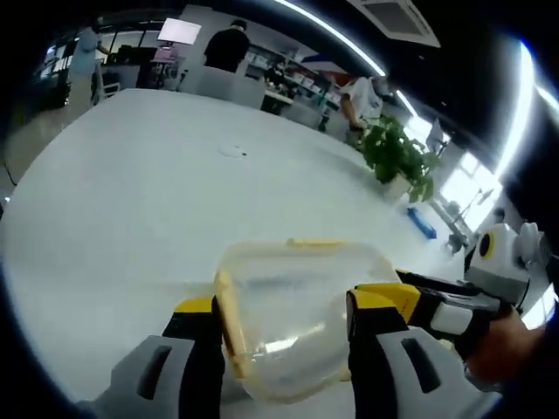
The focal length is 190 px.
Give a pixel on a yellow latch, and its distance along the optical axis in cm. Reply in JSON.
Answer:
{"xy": [225, 315], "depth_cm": 9.5}

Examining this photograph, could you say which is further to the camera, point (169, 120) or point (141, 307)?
point (169, 120)

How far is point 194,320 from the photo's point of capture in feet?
0.250

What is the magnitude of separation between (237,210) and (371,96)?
5.232 ft

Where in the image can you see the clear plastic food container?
[288,314]

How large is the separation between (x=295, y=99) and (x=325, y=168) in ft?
6.251

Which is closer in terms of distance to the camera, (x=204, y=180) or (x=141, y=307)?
(x=141, y=307)

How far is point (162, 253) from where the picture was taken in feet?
0.505

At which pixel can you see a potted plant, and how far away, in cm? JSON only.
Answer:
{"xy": [397, 153], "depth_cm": 54.6}

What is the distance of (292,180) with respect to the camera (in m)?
0.396

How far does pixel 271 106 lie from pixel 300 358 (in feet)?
11.119

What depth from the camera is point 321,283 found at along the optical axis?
0.619 feet

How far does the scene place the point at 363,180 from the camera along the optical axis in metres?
0.681

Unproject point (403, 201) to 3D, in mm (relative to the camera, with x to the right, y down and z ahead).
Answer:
(610, -38, 809)

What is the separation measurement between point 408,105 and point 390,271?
5.859 meters

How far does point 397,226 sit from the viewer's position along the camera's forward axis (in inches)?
19.29

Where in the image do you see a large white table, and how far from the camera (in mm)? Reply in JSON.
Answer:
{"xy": [158, 201], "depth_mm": 197}

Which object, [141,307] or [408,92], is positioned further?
[408,92]

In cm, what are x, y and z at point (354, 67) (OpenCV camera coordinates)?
(199.6, -407.3, 391.0)

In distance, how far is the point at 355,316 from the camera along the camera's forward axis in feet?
0.267

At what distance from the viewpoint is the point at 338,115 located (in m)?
1.386
